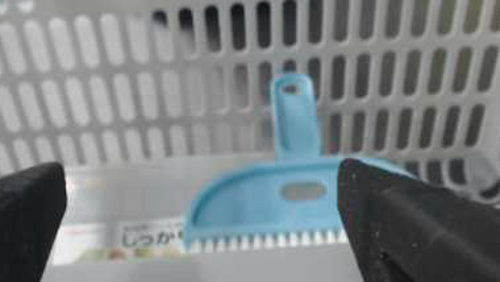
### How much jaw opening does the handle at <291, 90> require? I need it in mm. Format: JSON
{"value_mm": 23}

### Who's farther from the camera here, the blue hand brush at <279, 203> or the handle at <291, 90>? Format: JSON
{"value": "handle"}

